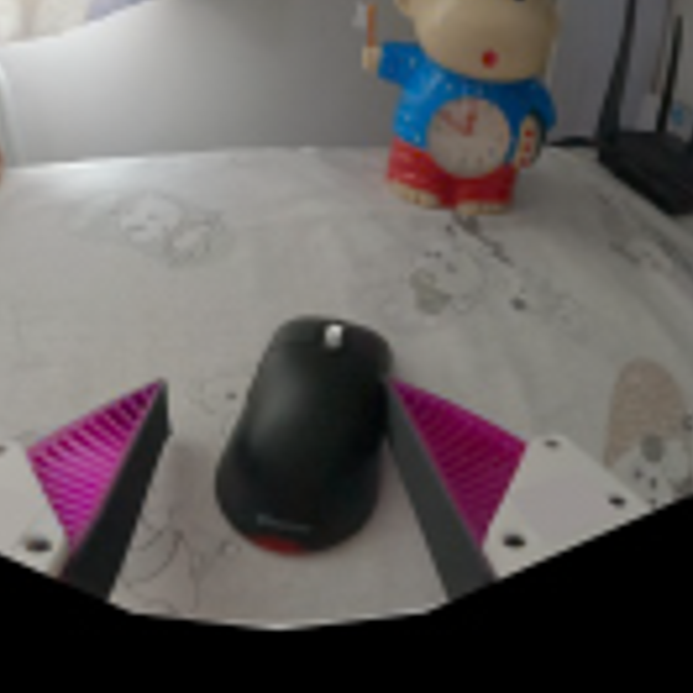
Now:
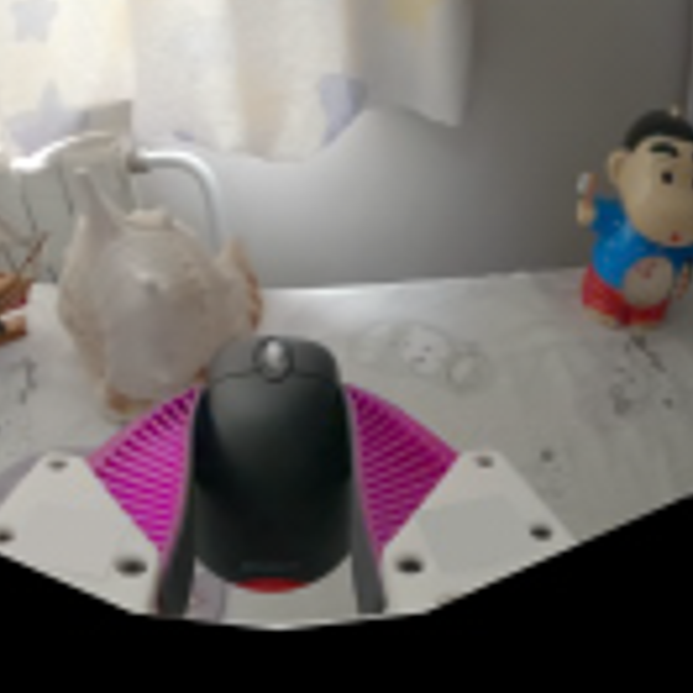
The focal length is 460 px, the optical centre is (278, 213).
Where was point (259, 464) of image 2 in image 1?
moved
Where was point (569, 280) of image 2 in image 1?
[373, 157]
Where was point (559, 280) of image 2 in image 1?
[359, 157]
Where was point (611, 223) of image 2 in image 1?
[406, 64]
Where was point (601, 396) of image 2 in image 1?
[395, 283]
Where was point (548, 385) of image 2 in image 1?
[309, 263]
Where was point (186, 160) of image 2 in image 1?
out of view
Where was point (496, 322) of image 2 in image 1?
[253, 192]
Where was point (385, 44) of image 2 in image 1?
out of view
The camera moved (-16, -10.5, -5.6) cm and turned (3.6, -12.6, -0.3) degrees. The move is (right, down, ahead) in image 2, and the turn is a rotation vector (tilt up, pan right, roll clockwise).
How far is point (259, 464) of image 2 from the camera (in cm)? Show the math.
In image 1: it moved, so can't triangulate
Depth ≈ 10.9 cm
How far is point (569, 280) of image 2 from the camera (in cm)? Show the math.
In image 1: (373, 157)
Lens distortion: too large to triangulate
Depth ≈ 45.7 cm
